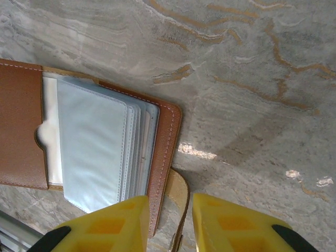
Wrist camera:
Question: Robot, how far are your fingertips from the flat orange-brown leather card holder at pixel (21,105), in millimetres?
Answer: 125 mm

